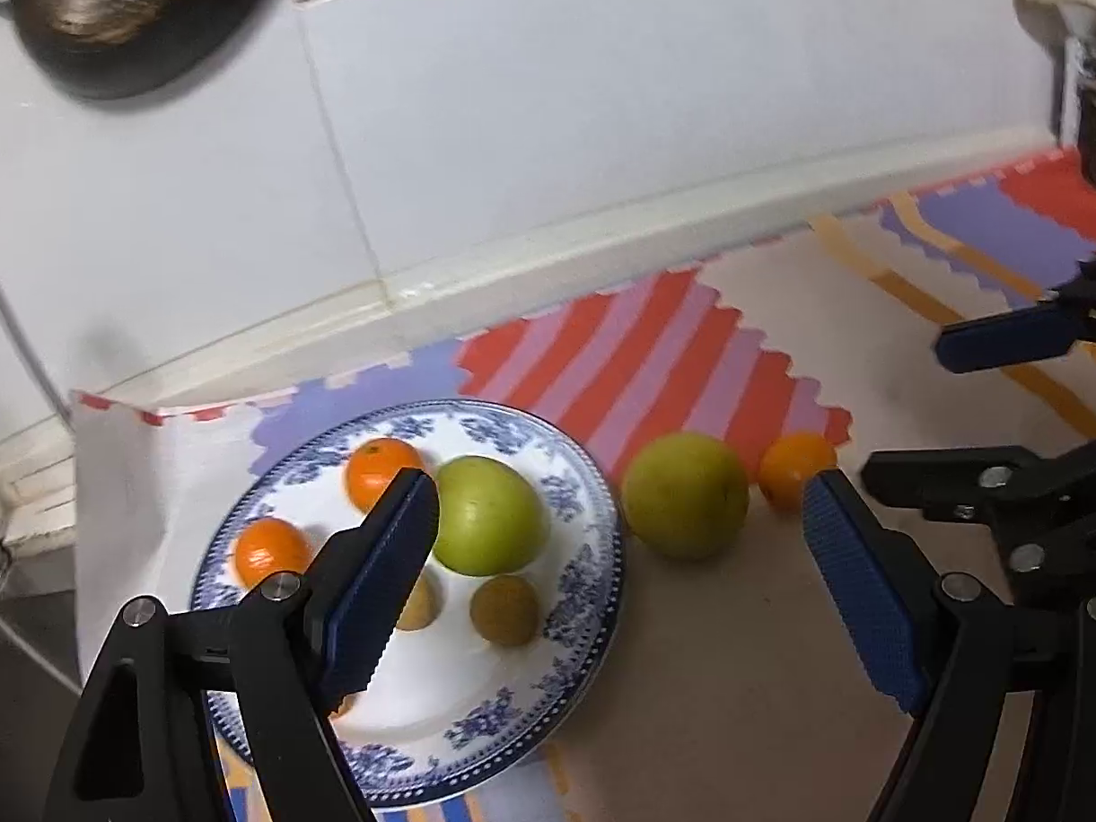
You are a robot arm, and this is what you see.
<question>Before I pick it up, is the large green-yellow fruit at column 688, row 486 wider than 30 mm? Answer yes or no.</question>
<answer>Yes</answer>
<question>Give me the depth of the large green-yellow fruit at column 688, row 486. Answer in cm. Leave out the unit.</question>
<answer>18.7</answer>
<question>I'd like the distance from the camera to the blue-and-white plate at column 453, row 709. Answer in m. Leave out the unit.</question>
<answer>0.155</answer>
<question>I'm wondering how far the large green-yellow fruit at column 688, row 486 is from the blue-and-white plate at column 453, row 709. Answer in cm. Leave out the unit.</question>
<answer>11.9</answer>
